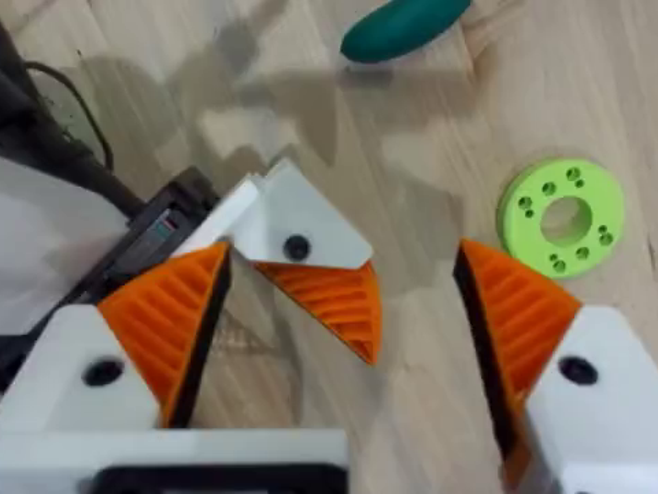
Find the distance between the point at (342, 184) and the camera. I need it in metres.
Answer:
0.372 metres.
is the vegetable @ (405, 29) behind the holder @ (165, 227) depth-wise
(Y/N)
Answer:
Y.
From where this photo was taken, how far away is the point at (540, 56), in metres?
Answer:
0.347 metres.
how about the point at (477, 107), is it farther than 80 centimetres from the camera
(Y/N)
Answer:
N.
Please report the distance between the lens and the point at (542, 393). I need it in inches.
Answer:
4.3 inches.
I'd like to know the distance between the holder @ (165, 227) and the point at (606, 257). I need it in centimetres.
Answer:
34.7 centimetres.
